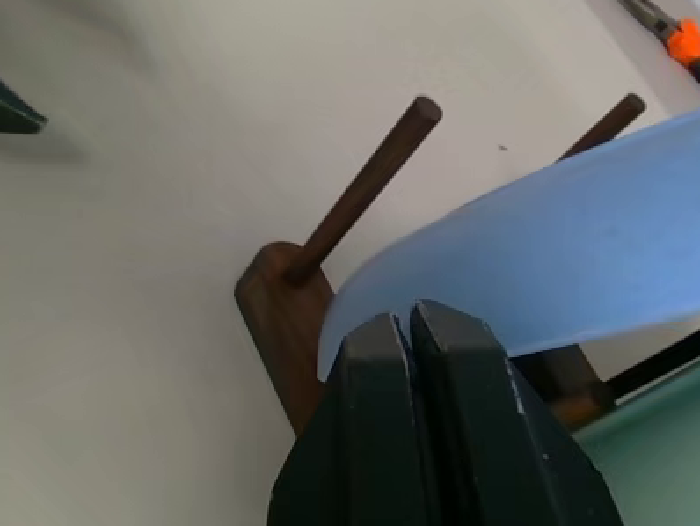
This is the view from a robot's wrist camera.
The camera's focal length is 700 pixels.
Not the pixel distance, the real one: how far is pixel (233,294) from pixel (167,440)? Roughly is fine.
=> 2 inches
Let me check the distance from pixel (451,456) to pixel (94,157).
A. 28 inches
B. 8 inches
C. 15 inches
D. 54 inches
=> B.
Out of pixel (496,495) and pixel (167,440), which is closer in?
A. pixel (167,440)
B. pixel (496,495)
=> B.
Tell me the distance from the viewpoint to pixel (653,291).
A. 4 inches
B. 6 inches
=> A.
